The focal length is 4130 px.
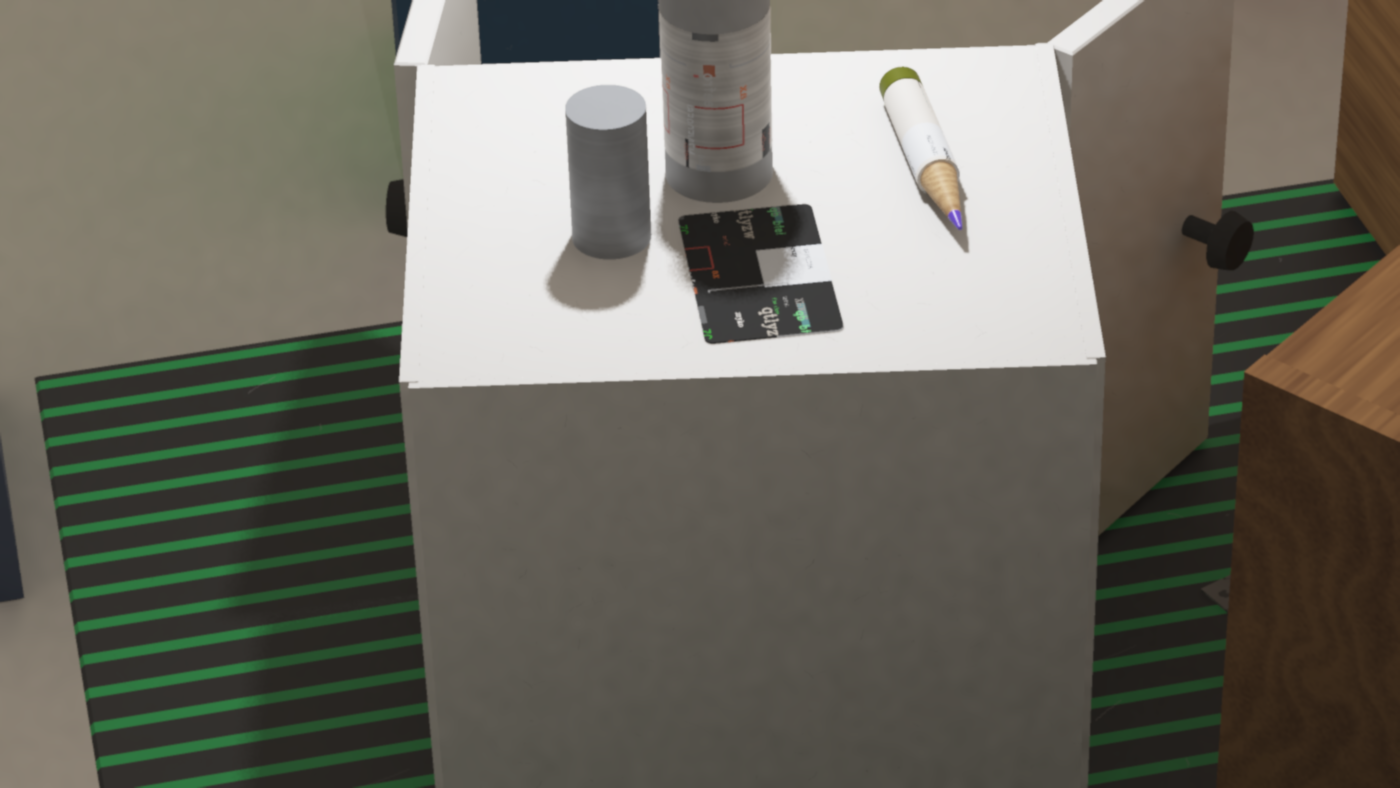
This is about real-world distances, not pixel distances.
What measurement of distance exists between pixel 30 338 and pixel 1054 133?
196.8 centimetres

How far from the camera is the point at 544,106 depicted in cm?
171.3

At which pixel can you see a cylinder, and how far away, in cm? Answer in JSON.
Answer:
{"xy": [608, 171], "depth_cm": 160.0}

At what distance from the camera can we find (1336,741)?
1659 millimetres

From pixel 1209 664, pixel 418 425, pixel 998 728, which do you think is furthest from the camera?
pixel 1209 664

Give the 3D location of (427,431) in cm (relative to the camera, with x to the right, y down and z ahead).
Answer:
(-10.4, 1.4, 157.5)

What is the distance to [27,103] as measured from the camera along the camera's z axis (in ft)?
12.498

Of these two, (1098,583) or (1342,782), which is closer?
(1342,782)

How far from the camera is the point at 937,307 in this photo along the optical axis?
5.230 feet

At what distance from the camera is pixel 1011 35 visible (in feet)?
12.655

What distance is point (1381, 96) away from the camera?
206.5cm

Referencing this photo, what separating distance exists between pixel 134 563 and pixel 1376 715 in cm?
61.4

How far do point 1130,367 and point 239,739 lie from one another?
0.438 meters

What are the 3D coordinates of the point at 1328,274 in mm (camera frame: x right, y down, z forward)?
(319, -61, 2094)

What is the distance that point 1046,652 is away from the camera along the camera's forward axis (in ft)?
5.413

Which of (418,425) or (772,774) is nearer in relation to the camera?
(418,425)

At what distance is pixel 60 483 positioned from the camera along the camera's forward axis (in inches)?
78.19

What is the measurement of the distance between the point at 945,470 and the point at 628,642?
150mm
